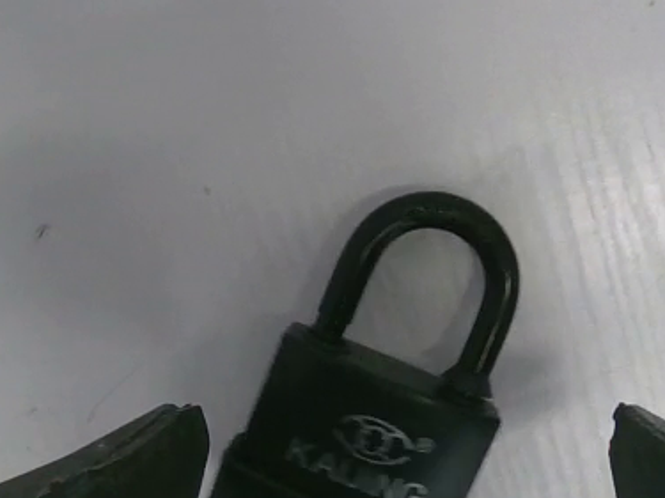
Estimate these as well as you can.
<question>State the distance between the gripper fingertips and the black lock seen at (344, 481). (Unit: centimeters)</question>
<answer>1.9</answer>
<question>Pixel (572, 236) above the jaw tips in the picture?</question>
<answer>yes</answer>
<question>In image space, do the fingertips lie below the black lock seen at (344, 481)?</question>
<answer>no</answer>
